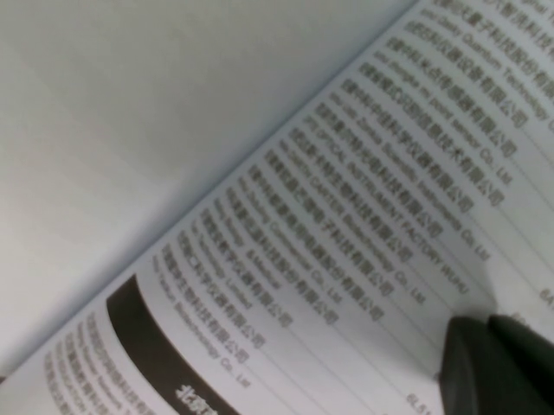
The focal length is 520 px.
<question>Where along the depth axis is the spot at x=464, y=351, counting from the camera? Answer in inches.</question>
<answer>About 3.9 inches</answer>
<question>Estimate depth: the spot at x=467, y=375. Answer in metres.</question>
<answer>About 0.096 metres</answer>
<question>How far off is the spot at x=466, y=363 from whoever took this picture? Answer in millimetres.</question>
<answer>About 98 millimetres</answer>
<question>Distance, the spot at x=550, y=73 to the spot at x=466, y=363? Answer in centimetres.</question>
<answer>About 7.8 centimetres</answer>
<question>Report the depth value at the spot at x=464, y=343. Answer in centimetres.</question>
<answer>About 10.0 centimetres</answer>
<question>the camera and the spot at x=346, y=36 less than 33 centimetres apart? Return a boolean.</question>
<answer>True</answer>
